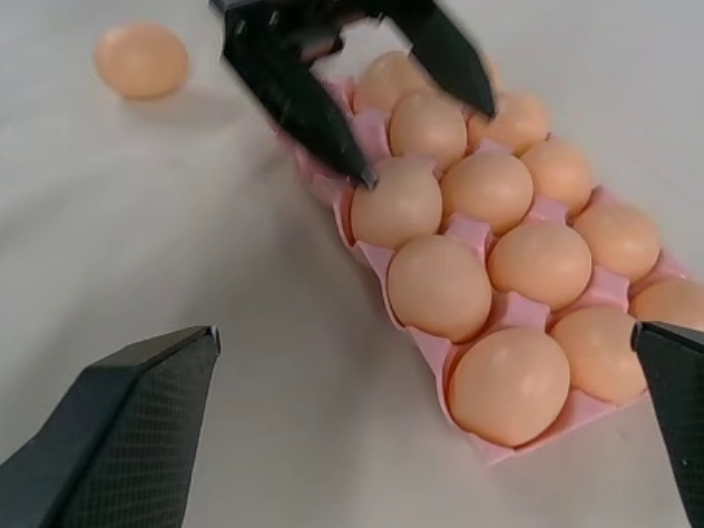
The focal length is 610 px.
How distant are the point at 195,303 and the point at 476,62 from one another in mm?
163

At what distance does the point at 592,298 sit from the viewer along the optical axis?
0.245m

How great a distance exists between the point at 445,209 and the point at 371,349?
0.233ft

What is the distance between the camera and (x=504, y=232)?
0.889 feet

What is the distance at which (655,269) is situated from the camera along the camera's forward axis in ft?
0.859

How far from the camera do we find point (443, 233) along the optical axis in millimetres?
261

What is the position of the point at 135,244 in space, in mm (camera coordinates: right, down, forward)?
(-99, -9, 289)

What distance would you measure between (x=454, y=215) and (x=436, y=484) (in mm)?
114

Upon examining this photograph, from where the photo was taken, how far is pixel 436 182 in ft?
0.903

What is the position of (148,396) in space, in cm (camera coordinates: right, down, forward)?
(-2.5, 1.6, 7.5)

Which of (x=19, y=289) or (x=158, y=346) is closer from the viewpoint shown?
(x=158, y=346)

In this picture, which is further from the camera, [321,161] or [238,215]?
[238,215]

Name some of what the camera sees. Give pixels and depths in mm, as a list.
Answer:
- pink egg carton (568, 417): 207 mm

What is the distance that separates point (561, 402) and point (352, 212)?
119 mm

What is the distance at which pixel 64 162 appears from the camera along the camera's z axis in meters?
0.324

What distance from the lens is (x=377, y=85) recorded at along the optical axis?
1.071ft

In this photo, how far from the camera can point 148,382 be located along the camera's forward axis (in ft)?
0.248

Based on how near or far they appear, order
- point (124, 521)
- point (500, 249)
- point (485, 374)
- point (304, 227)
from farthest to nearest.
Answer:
point (304, 227) → point (500, 249) → point (485, 374) → point (124, 521)
